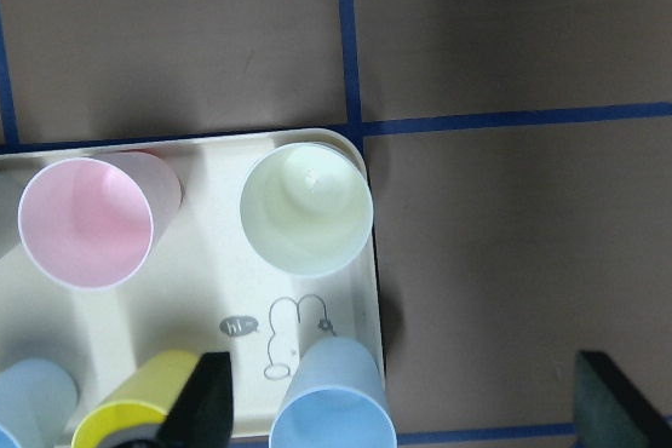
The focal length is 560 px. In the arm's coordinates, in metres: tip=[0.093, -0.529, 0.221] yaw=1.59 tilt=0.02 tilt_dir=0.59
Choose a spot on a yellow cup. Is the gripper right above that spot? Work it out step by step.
Yellow cup: at (142, 401)
Going straight down, the gripper lands at: (381, 198)
Gap right in the picture ≈ -0.147 m
Gap up in the picture ≈ -0.104 m
Picture right, in the arm's axes = (cos(yaw), sin(yaw)) = (cos(1.59), sin(1.59)) = (-0.019, 1.000)
Picture up, in the arm's axes = (-sin(yaw), cos(yaw)) = (-1.000, -0.019)
Move = gap right × picture right + gap up × picture up = -0.147 × (-0.019, 1.000) + (-0.104) × (-1.000, -0.019) = (0.107, -0.145) m
Target = tip + move = (0.093, -0.529) + (0.107, -0.145) = (0.200, -0.674) m
Distance to move = √(0.107² + (-0.145)²) = 0.180 m
Lined up (within 0.02 m)? 0.180 ≥ 0.02, so no
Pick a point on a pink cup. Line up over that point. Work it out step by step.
Pink cup: at (93, 213)
Going straight down, the gripper lands at: (381, 198)
Gap right in the picture ≈ -0.192 m
Gap up in the picture ≈ -0.001 m
Picture right, in the arm's axes = (cos(yaw), sin(yaw)) = (cos(1.59), sin(1.59)) = (-0.019, 1.000)
Picture up, in the arm's axes = (-sin(yaw), cos(yaw)) = (-1.000, -0.019)
Move = gap right × picture right + gap up × picture up = -0.192 × (-0.019, 1.000) + (-0.001) × (-1.000, -0.019) = (0.005, -0.192) m
Target = tip + move = (0.093, -0.529) + (0.005, -0.192) = (0.098, -0.721) m
Distance to move = √(0.005² + (-0.192)²) = 0.192 m
Lined up before the move (within 0.02 m)? 0.192 ≥ 0.02, so no
